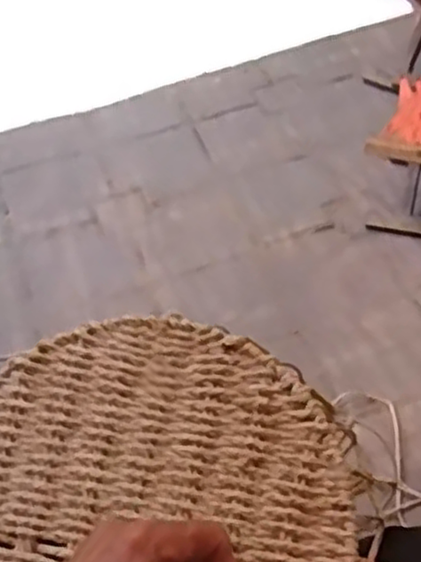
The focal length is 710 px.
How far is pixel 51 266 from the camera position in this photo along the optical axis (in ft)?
4.50

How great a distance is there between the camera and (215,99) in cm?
168.1

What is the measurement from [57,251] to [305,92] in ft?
2.26

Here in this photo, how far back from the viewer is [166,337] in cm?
47.3

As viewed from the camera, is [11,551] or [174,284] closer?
[11,551]

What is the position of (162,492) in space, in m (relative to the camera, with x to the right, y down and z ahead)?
(-0.030, 0.130, 0.427)

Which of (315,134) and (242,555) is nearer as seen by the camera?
(242,555)

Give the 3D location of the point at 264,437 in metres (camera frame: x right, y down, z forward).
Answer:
(0.032, 0.096, 0.426)

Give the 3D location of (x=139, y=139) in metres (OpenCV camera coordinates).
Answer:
(-0.146, -0.293, 1.624)

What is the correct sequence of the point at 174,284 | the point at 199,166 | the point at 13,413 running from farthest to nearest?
the point at 199,166 → the point at 174,284 → the point at 13,413

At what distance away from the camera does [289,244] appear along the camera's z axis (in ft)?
4.39

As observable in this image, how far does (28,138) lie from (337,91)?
689mm

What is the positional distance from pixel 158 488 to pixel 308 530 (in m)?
0.10

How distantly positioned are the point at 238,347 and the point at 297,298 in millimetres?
792

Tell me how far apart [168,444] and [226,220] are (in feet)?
3.23

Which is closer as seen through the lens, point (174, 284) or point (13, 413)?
point (13, 413)

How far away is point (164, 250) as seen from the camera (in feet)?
4.49

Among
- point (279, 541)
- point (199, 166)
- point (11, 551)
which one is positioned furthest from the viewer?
point (199, 166)

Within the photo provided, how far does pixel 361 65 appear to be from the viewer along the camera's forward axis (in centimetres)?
173.8

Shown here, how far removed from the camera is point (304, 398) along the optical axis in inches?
16.91

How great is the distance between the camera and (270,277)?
129.1 centimetres

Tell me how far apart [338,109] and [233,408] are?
118.3 centimetres

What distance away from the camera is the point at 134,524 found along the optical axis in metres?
0.35
